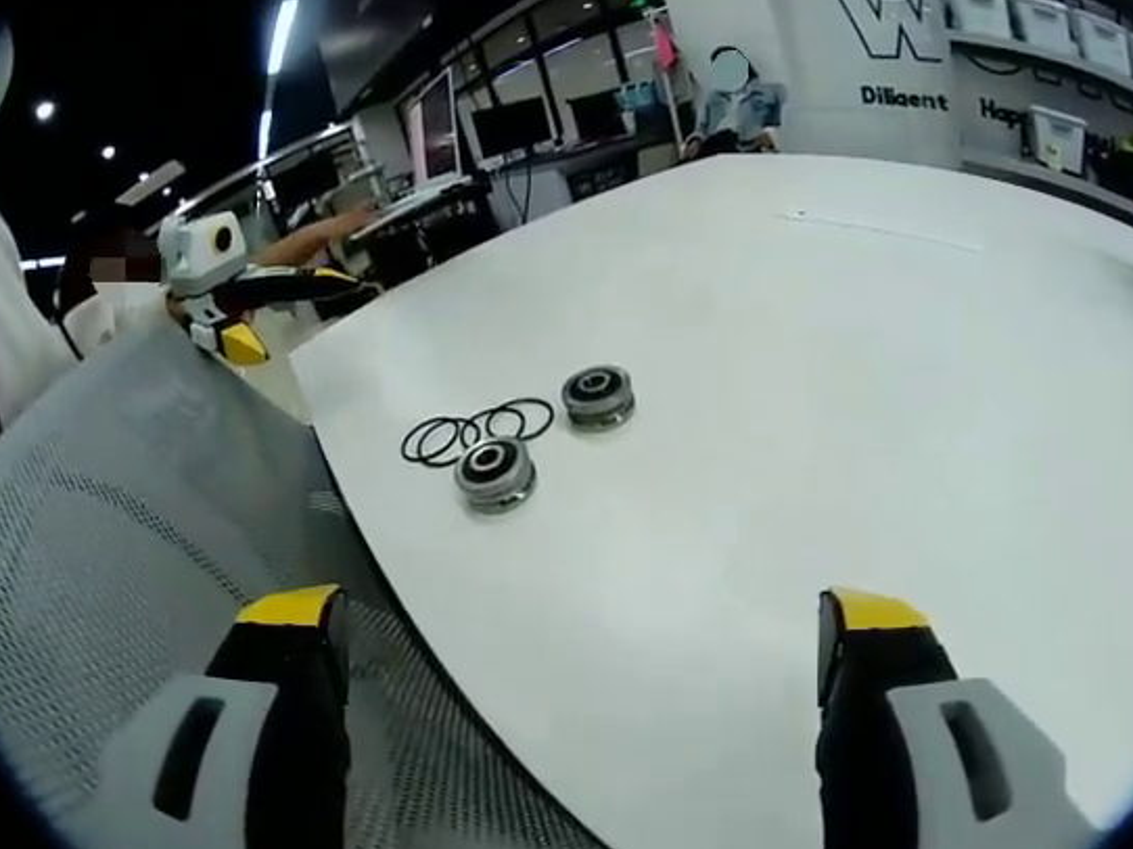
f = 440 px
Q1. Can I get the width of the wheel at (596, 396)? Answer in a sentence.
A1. It measures about 0.039 metres.

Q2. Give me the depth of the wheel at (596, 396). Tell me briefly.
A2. Estimated at 0.248 metres.

